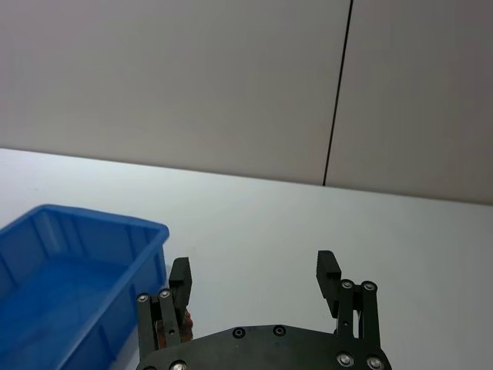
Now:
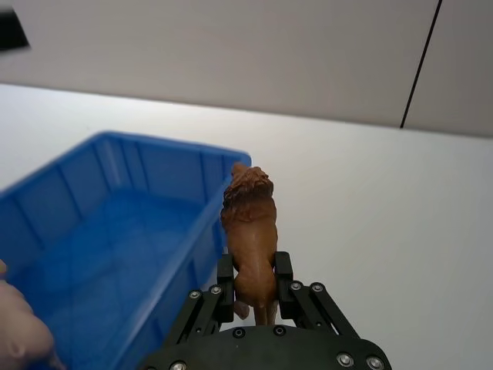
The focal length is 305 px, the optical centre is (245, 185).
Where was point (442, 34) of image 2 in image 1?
[344, 112]
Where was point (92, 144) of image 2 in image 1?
[30, 217]
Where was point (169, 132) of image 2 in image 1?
[113, 194]
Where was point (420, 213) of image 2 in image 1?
hidden
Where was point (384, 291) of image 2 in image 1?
hidden
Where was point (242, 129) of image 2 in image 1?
[181, 190]
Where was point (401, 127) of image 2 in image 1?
[323, 184]
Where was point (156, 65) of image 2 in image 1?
[106, 131]
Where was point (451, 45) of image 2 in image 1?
[351, 121]
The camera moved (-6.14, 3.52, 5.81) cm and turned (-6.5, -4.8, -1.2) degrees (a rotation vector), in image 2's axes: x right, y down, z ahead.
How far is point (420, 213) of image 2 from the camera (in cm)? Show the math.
Same point in image 1: hidden, so can't triangulate
Estimated depth: about 32.8 cm
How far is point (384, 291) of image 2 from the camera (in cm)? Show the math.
Same point in image 1: hidden, so can't triangulate
Estimated depth: about 25.2 cm
